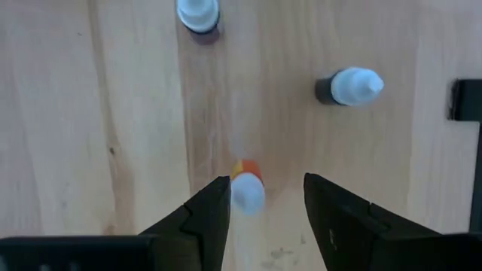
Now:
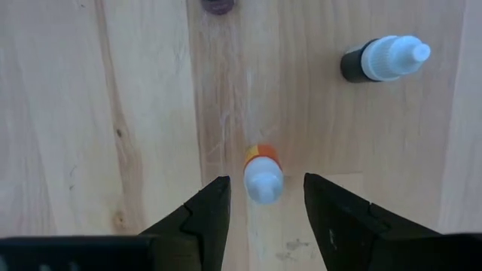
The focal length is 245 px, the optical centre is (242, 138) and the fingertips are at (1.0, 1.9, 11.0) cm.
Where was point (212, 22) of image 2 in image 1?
[200, 51]
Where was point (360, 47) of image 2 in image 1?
[330, 75]
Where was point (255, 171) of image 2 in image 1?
[240, 185]
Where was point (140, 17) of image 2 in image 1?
[134, 46]
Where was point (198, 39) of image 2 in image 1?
[187, 65]
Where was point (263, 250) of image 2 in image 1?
[249, 259]
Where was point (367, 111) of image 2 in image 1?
[340, 129]
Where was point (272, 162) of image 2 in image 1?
[255, 178]
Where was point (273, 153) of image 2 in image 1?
[255, 168]
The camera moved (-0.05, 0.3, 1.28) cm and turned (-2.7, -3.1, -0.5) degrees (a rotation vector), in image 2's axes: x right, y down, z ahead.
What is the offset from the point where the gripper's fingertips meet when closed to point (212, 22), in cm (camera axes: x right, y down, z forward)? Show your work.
Same point in image 1: (200, 51)
Lens distortion: small, but the shift is too small to rely on once the turn is undone
Depth ≈ 12.4 cm
Right of the camera = (x − centre x) × depth ÷ focal length = (212 − 242) × 12.4 ÷ 245 = -1.5 cm
Down from the camera = (y − centre y) × depth ÷ focal length = (22 − 138) × 12.4 ÷ 245 = -5.9 cm
From the fingertips = (right, down, depth) − fingertips = (-1.5, -5.9, 12.4) − (1.0, 1.9, 11.0) = (-2.5, -7.8, 1.4) cm
Would the fingertips close on that exact spot? no
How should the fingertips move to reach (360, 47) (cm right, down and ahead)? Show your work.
Same point in image 1: (330, 75)
Lens distortion: small
With the camera's turn undone = (330, 75) rotated by (2.7, 3.1, 0.5) degrees = (347, 62)
Parallax in y = 62 − 47 = 15 px
Pixels from centre = 62 − 138 = -76 px
Depth = (focal length × move down − pixels from centre × move ahead) ÷ parallax = (245 × 0.3 − (-76) × 1.28) ÷ 15 = (73.5 − (-97.28)) ÷ 15 = 170.78 ÷ 15 = 11.4 cm
Right of the camera = (x − centre x) × depth ÷ focal length = (360 − 242) × 11.4 ÷ 245 = 5.5 cm
Down from the camera = (y − centre y) × depth ÷ focal length = (47 − 138) × 11.4 ÷ 245 = -4.2 cm
From the fingertips = (right, down, depth) − fingertips = (5.5, -4.2, 11.4) − (1.0, 1.9, 11.0) = (4.5, -6.1, 0.4) cm
Would the fingertips close on that exact spot? no
